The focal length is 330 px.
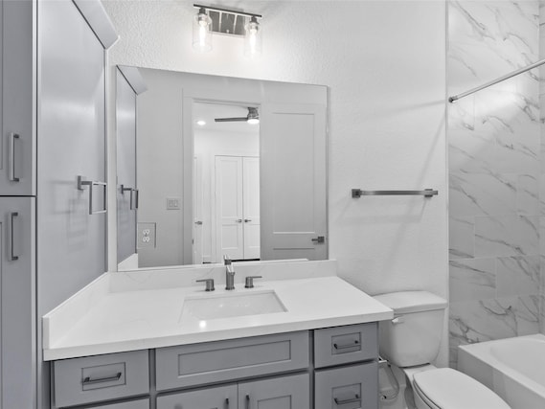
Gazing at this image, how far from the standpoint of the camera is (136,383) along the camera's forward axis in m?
1.09

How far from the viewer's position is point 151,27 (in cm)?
163

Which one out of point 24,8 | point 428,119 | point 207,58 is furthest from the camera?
point 428,119

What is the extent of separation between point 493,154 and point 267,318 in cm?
194

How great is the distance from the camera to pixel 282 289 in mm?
1632

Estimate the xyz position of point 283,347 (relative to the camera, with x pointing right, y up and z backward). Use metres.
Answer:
(0.04, -0.53, -1.22)

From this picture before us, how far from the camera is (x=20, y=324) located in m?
0.96

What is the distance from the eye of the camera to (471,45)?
7.00 ft

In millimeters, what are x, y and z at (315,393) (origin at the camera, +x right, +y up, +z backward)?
(165, -718, -1258)

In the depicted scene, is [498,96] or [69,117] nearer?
[69,117]

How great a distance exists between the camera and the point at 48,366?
3.41 feet

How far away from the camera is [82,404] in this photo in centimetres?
105

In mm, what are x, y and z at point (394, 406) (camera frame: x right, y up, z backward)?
(711, -1178, -1910)

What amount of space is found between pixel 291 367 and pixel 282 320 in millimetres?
181

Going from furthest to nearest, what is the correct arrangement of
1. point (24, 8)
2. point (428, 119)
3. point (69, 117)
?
point (428, 119), point (69, 117), point (24, 8)

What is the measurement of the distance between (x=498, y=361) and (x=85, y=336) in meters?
2.11

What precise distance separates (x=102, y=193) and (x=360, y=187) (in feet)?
4.40

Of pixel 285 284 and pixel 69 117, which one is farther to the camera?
pixel 285 284

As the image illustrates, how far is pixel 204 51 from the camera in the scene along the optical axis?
1.69 m

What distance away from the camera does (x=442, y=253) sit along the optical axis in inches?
81.6

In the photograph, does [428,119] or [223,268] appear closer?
[223,268]

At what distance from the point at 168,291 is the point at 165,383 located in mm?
547

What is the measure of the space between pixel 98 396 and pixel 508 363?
231cm
